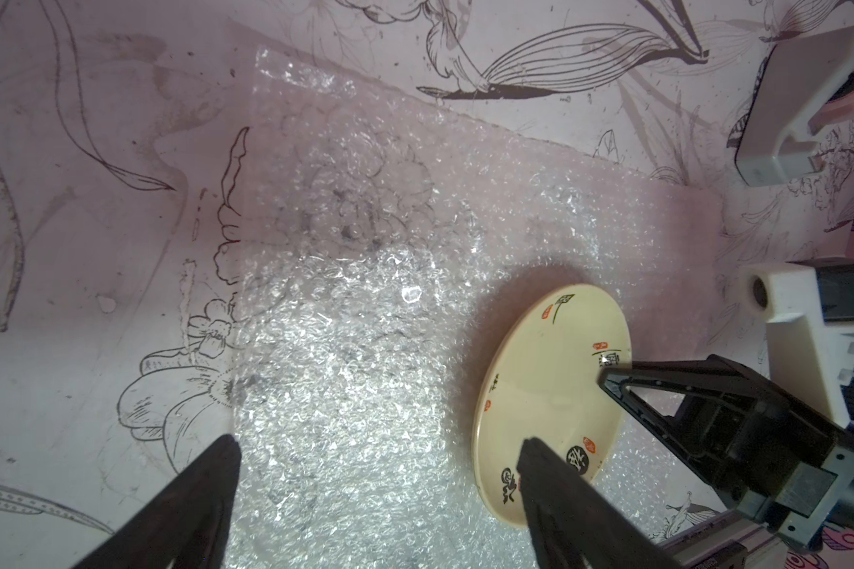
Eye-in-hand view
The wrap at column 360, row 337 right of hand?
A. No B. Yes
A

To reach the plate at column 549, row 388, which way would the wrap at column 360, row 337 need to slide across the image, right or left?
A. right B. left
A

